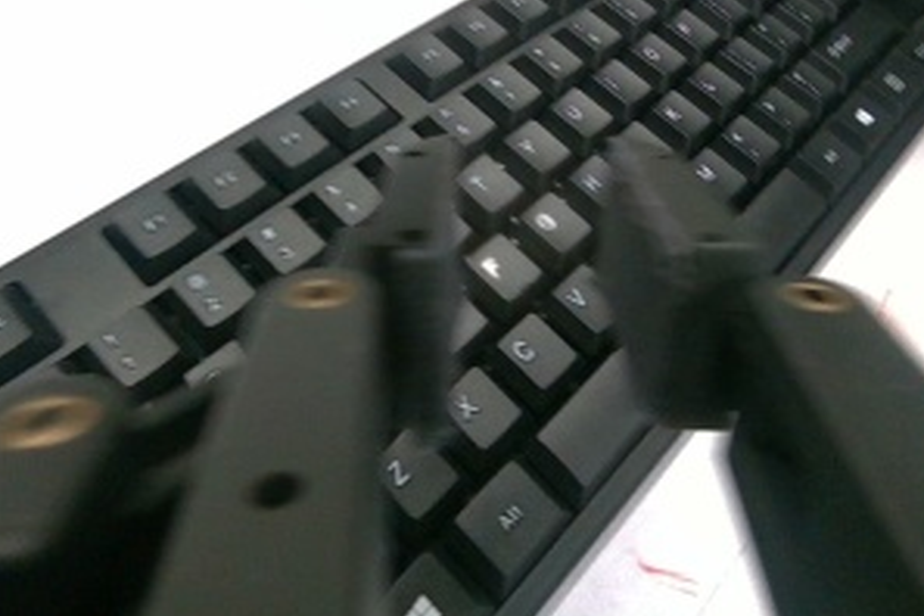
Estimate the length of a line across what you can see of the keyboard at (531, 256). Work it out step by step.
Physical size ≈ 12.9 cm
Edges: (400, 39), (656, 463)
Size in pixels = sqrt((656 - 400)^2 + (463 - 39)^2) = 495 px
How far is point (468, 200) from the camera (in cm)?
16.7
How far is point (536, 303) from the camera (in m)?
0.161
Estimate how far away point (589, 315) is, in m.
0.155
